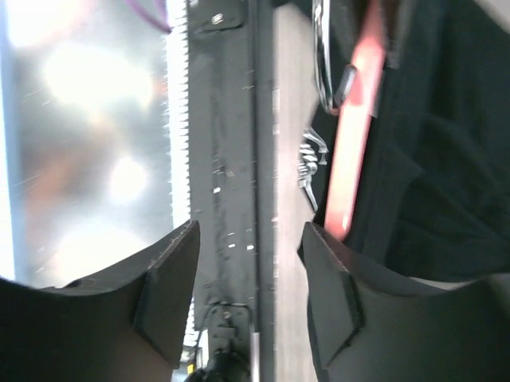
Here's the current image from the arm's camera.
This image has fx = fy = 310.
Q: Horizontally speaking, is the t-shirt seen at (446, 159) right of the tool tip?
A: Yes.
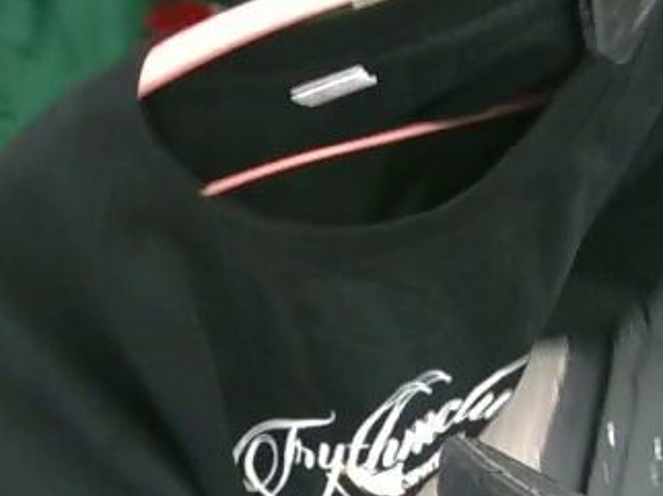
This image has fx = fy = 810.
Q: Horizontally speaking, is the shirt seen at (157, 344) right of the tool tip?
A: No.
